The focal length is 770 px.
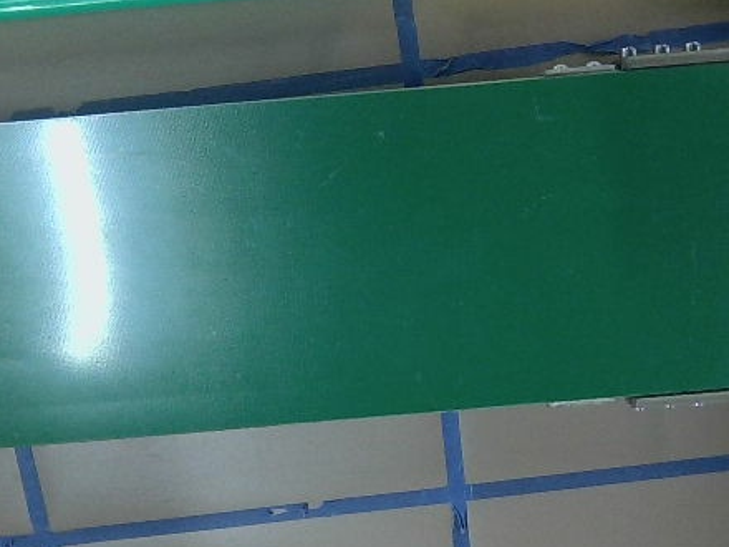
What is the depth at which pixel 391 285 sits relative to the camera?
1.168ft

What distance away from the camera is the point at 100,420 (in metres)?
0.373

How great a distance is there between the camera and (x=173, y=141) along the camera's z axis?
1.156ft

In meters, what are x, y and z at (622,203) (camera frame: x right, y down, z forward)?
(0.117, -0.032, 0.344)

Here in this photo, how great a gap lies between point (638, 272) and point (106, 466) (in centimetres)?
31.5

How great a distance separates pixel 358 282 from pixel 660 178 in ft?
0.474

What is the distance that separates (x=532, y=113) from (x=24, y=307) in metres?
0.249

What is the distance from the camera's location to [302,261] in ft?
1.172

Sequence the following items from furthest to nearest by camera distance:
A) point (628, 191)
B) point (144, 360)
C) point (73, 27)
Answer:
point (73, 27), point (144, 360), point (628, 191)

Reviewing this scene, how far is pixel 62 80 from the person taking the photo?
0.418 metres

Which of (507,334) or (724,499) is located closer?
(507,334)

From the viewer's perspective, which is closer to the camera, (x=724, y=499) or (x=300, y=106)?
(x=300, y=106)

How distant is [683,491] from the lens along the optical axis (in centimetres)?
43.7

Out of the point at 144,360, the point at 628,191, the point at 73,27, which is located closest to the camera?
the point at 628,191

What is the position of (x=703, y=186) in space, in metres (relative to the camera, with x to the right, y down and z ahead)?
(0.153, -0.039, 0.341)

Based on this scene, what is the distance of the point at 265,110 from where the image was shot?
13.66 inches

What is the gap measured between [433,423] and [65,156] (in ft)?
0.772

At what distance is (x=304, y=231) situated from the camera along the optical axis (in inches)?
13.98

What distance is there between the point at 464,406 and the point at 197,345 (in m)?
0.129

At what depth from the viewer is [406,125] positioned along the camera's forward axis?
34.4cm

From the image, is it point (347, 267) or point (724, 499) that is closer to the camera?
point (347, 267)

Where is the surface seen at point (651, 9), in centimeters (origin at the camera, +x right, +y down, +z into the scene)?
(14.8, -13.6, 39.4)

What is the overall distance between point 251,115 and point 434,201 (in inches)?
3.54
